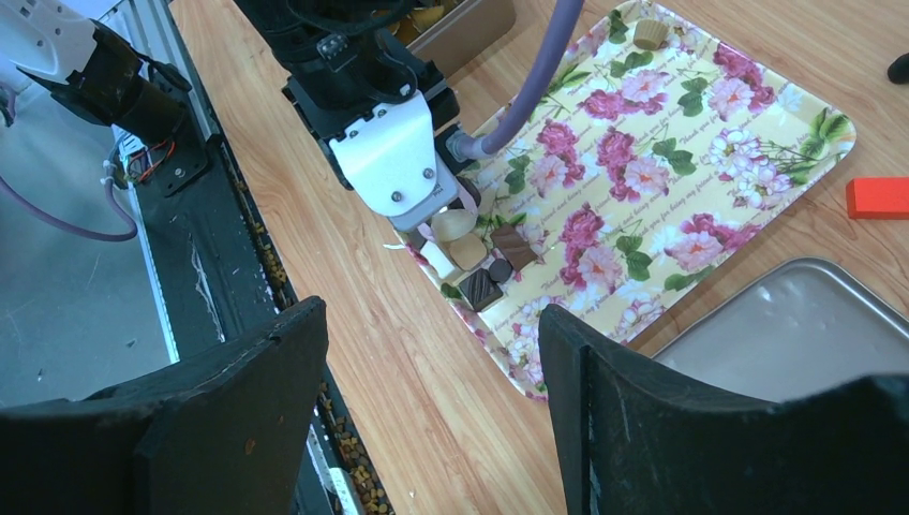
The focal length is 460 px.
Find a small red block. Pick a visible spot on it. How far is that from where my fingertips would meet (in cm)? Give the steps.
Where the fingertips would meet: at (431, 310), depth ≈ 14.9 cm
Small red block: at (876, 193), depth ≈ 29.6 cm
Forward = object depth − fingertip depth = 29.6 − 14.9 = 14.7 cm
Right of the fingertips ≈ 28.3 cm
Down from the fingertips ≈ -5.8 cm
Distance = √(forward² + right² + down²) = √(14.7² + 28.3² + (-5.8)²) = 32.4 cm
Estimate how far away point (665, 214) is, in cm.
34.3
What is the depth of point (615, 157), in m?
0.369
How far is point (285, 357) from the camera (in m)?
0.112
